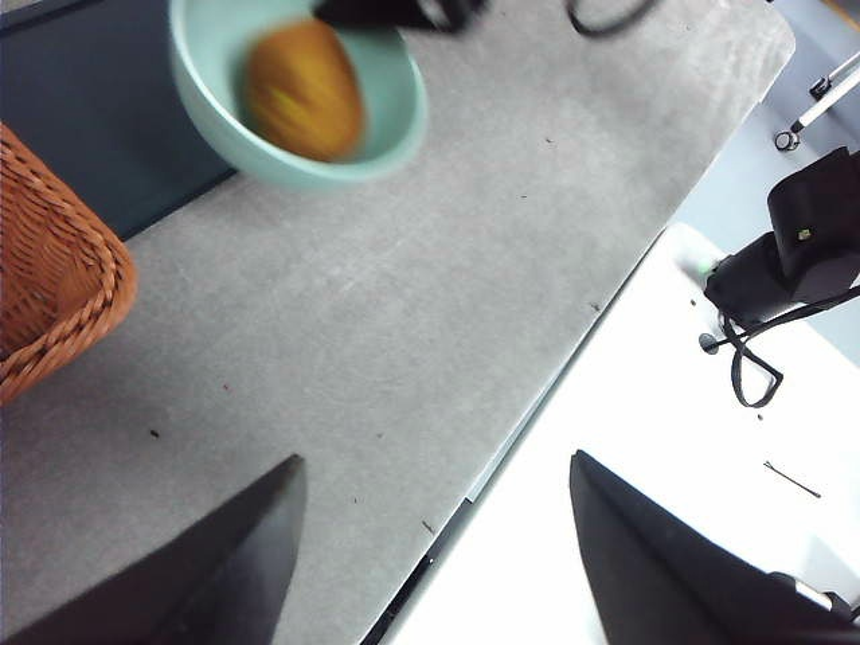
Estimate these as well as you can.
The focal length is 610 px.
Input: The teal-green bowl near (212, 32), left of the hand or right of it?
Output: left
Input: How far ahead of the fingertips is the teal-green bowl near (212, 32), measured along the gripper's pointing direction, in mm?
Output: 271 millimetres
Input: Should the arm shift up or down, in the image from its camera, to be aimed at the teal-green bowl near (212, 32)?
Output: up
